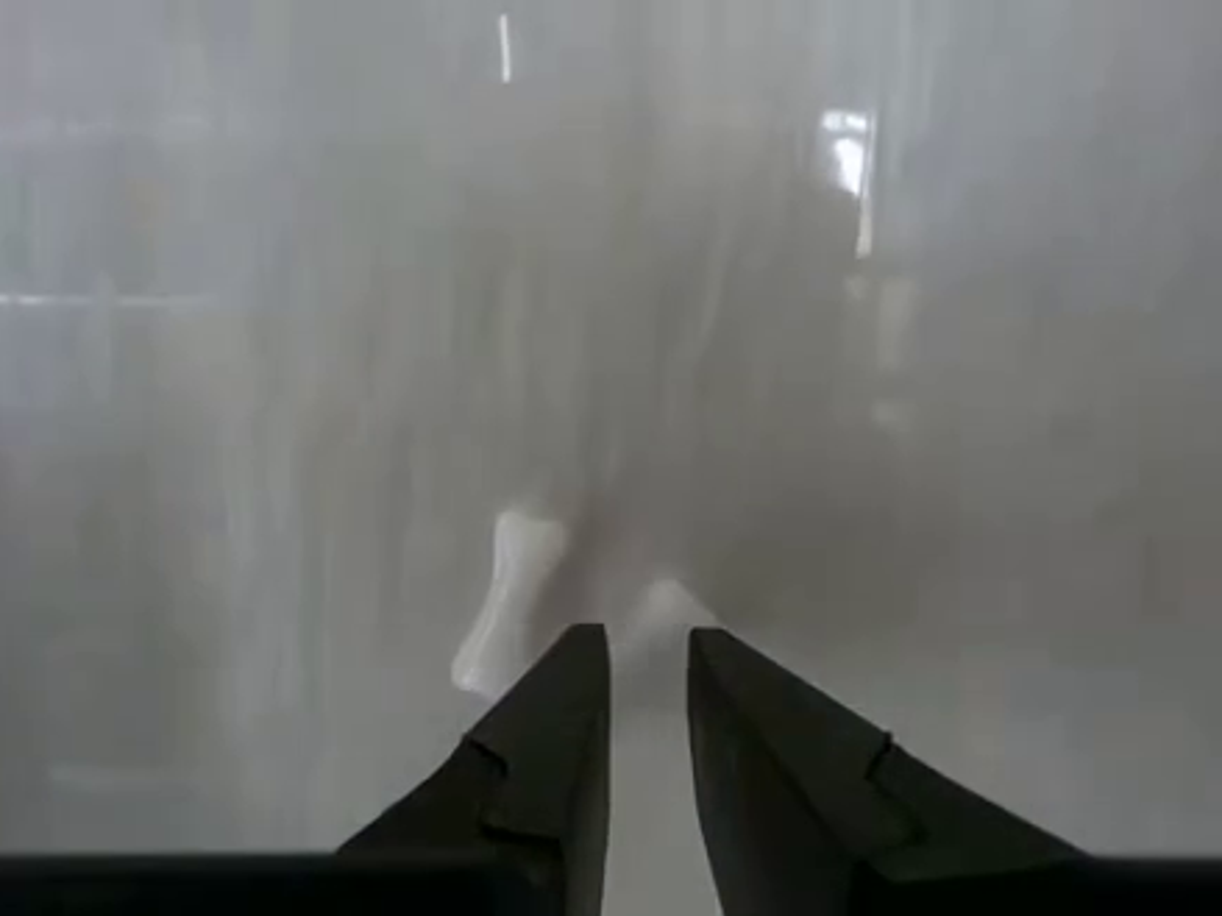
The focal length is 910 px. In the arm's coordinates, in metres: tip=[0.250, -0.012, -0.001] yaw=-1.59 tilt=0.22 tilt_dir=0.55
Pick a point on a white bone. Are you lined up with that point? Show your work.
White bone: at (502, 602)
Spot straight below the gripper: (652, 649)
Error right in the picture ≈ -0.019 m
Error up in the picture ≈ 0.006 m
Picture right, in the arm's axes = (cos(yaw), sin(yaw)) = (cos(-1.59), sin(-1.59)) = (-0.019, -1.000)
Picture up, in the arm's axes = (-sin(yaw), cos(yaw)) = (1.000, -0.019)
Move = error right × picture right + error up × picture up = -0.019 × (-0.019, -1.000) + 0.006 × (1.000, -0.019) = (0.006, 0.019) m
New position = tip + move = (0.250, -0.012) + (0.006, 0.019) = (0.256, 0.007) m
Length of the move = √(0.006² + 0.019²) = 0.01992 m
Lined up (within 0.02 m)? 0.01992 < 0.02, so yes
